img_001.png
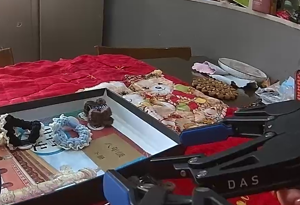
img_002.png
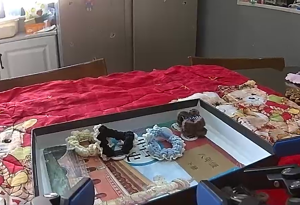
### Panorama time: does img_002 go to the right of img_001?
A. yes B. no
B

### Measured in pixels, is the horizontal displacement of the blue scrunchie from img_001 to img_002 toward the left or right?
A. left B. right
B

